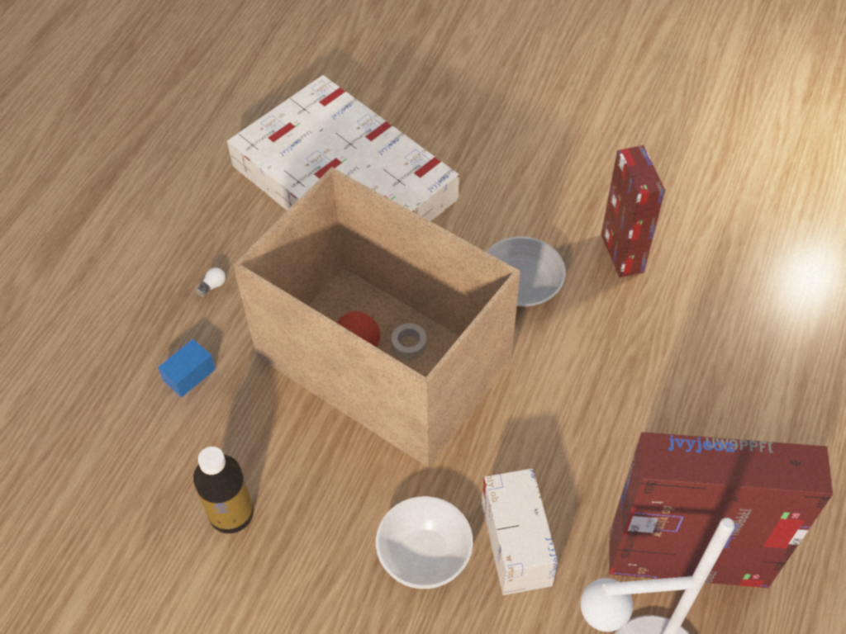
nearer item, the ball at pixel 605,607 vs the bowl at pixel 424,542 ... the ball
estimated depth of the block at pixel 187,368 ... 153 cm
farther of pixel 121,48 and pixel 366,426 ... pixel 121,48
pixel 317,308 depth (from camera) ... 163 cm
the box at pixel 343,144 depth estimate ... 173 cm
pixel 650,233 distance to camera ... 158 cm
